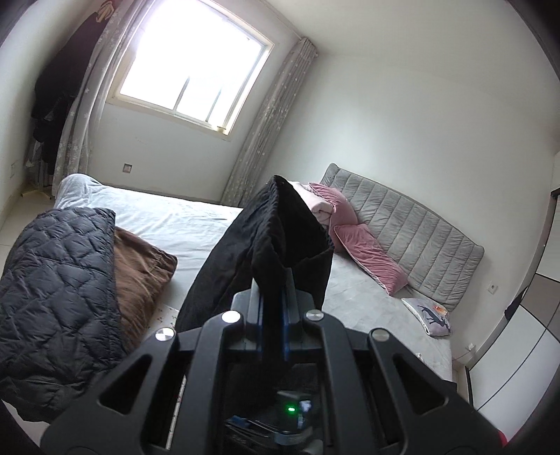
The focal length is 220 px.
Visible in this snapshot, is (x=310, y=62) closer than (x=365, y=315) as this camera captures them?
No

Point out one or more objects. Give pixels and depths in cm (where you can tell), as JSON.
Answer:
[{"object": "window", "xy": [189, 67]}, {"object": "black coat", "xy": [277, 238]}, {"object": "bed", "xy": [196, 224], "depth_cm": 93.5}, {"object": "curtain", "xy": [274, 132], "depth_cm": 235.1}]

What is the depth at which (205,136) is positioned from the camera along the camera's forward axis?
1936 millimetres

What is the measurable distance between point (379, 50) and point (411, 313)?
2.472 meters

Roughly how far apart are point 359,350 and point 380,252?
156.5 centimetres

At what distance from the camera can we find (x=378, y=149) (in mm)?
1777

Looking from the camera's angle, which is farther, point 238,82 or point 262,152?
point 262,152

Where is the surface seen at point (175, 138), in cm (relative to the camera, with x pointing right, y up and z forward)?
(-89.7, 75.7, 172.5)

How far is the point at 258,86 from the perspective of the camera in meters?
2.034

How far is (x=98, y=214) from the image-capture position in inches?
16.02

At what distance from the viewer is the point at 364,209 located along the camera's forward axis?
1766mm

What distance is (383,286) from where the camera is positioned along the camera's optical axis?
122.1 cm

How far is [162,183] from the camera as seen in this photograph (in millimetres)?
1837

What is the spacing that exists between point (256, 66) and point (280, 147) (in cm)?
103.4

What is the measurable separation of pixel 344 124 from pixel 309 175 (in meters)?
0.677

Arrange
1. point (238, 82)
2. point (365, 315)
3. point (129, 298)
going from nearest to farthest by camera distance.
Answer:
point (129, 298) → point (365, 315) → point (238, 82)

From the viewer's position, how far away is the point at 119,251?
0.440m

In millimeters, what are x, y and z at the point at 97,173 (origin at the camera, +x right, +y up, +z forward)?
(-1469, 399, 1310)
